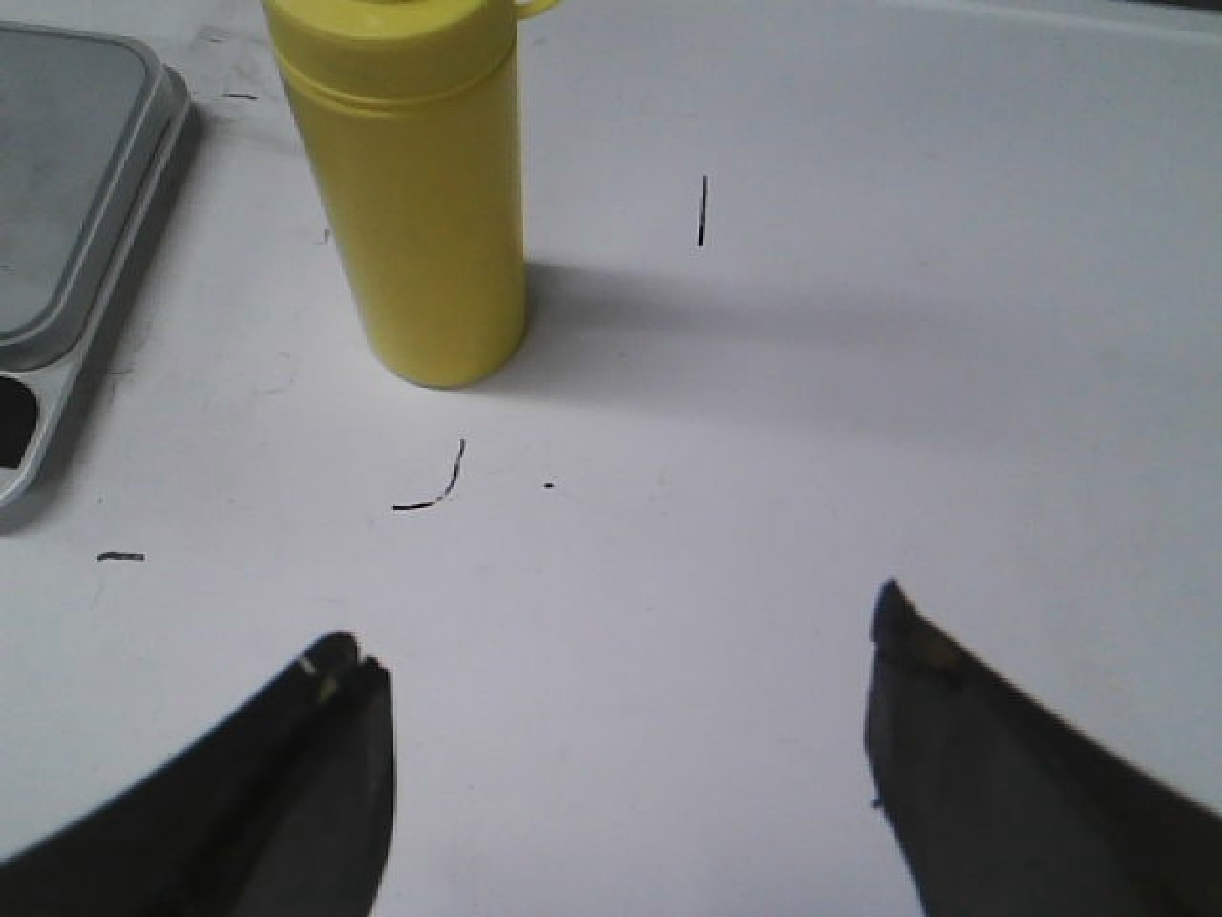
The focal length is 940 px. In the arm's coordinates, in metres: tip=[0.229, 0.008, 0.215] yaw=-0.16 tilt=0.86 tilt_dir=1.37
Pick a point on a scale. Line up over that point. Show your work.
Scale: pixel (96, 109)
Spot straight below the gripper: (602, 851)
Offset right in the image ≈ -0.192 m
Offset up in the image ≈ 0.258 m
Image right, in the arm's axes = (cos(yaw), sin(yaw)) = (cos(-0.16), sin(-0.16)) = (0.987, -0.159)
Image up, in the arm's axes = (-sin(yaw), cos(yaw)) = (0.159, 0.987)
Move = offset right × image right + offset up × image up = -0.192 × (0.987, -0.159) + 0.258 × (0.159, 0.987) = (-0.148, 0.285) m
New position = tip + move = (0.229, 0.008) + (-0.148, 0.285) = (0.081, 0.293) m
Length of the move = √((-0.148)² + 0.285²) = 0.321 m
Lined up before moving (within 0.02 m)? 0.321 ≥ 0.02, so no
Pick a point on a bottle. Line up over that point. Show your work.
Bottle: pixel (401, 86)
Spot straight below the gripper: (602, 851)
Offset right in the image ≈ -0.050 m
Offset up in the image ≈ 0.157 m
Image right, in the arm's axes = (cos(yaw), sin(yaw)) = (cos(-0.16), sin(-0.16)) = (0.987, -0.159)
Image up, in the arm's axes = (-sin(yaw), cos(yaw)) = (0.159, 0.987)
Move = offset right × image right + offset up × image up = -0.050 × (0.987, -0.159) + 0.157 × (0.159, 0.987) = (-0.024, 0.163) m
New position = tip + move = (0.229, 0.008) + (-0.024, 0.163) = (0.205, 0.171) m
Length of the move = √((-0.024)² + 0.163²) = 0.165 m
Lined up before moving (within 0.02 m)? 0.165 ≥ 0.02, so no
